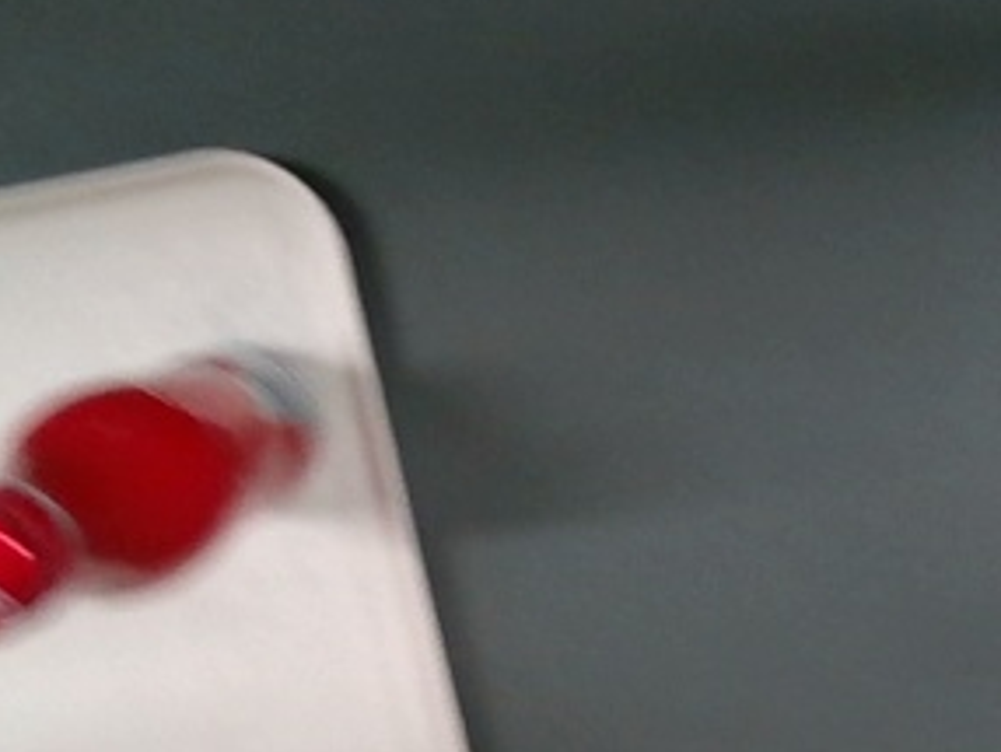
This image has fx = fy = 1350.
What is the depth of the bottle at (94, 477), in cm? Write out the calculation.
Real size ≈ 4.2 cm
Edges: (70, 398), (127, 586)
Size in pixels = √((127 − 70)² + (586 − 398)²) = 196 px
Distance from the camera = focal length × real size / size in pixels = 1350 × 4.2 / 196 = 28.9 cm
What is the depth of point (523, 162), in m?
0.408
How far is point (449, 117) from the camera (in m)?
0.404
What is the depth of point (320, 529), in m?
0.425
